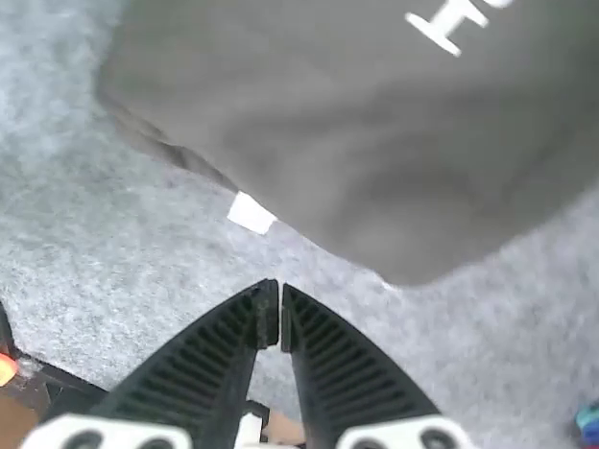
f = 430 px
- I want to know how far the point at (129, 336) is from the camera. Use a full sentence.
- As far as I can tell, the point at (129, 336) is 24.6 cm from the camera.
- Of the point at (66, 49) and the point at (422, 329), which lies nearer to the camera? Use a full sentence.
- Of the point at (66, 49) and the point at (422, 329), the one in front from the camera's view is the point at (66, 49).
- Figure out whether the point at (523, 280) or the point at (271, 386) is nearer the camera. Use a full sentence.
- Out of the point at (271, 386) and the point at (523, 280), closest to the camera is the point at (523, 280).
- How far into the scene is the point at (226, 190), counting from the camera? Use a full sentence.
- From where the picture was taken, the point at (226, 190) is about 19.9 cm away.
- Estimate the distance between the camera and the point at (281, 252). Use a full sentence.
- The distance between the lens and the point at (281, 252) is 21.5 cm.
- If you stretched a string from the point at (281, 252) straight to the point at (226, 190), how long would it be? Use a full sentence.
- Measured in 3D, the distance from the point at (281, 252) to the point at (226, 190) is 4.2 cm.
